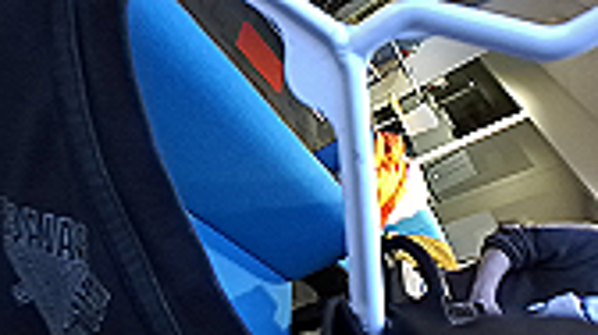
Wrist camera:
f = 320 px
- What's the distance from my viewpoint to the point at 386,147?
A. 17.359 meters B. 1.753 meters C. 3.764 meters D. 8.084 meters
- B
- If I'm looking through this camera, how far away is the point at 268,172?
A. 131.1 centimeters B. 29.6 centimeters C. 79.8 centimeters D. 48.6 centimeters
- C
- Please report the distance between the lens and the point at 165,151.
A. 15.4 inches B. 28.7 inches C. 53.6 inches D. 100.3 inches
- B
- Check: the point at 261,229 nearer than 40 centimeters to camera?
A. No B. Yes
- A
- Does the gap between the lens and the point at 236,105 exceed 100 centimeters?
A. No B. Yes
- A
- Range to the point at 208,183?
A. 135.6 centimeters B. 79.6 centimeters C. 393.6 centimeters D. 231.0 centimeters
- B
